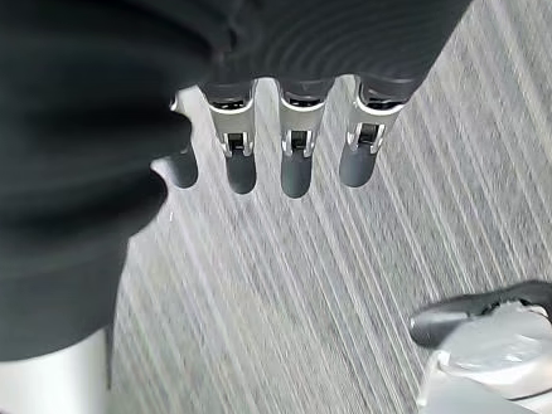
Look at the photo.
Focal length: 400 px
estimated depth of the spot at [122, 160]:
60 millimetres
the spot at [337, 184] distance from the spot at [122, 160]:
565 millimetres
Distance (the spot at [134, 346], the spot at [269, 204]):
424 millimetres
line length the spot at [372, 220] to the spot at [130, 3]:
581 millimetres
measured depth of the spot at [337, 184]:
612 millimetres
